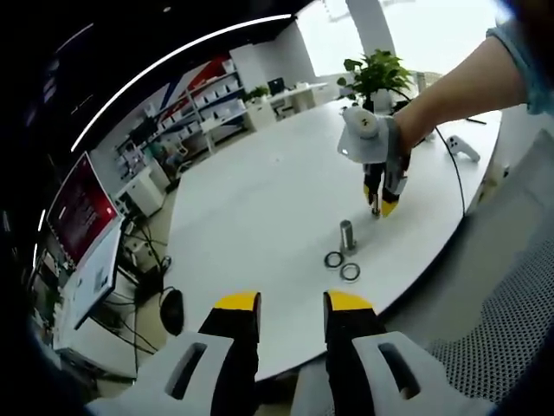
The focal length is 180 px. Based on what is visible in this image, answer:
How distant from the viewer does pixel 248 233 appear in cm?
43.2

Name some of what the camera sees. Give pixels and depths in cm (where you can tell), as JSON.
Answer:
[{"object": "potted plant", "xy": [376, 69], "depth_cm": 63.2}, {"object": "stud", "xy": [347, 236], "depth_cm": 28.3}, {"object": "black cable", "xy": [455, 165]}, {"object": "red monitor", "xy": [82, 208]}]

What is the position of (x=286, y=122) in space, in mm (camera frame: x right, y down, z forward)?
(-16, -562, 1074)

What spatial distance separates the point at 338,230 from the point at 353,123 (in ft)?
0.717

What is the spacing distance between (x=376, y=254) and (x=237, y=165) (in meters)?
0.691

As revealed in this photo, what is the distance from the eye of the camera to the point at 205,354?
4.7 cm

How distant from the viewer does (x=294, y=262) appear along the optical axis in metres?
0.334

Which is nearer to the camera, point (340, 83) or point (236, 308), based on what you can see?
point (236, 308)

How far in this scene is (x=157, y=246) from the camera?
200.6 centimetres

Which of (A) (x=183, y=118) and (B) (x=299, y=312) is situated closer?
(B) (x=299, y=312)

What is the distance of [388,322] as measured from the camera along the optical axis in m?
0.205

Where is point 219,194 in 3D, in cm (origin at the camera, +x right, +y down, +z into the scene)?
(-25.3, -6.1, 63.9)

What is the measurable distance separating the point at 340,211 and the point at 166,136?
212.05 inches

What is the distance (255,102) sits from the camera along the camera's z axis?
9.743 ft

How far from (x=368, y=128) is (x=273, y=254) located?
285 mm

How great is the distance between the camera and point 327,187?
461 millimetres

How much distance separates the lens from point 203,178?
826mm

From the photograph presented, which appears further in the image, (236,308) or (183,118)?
(183,118)
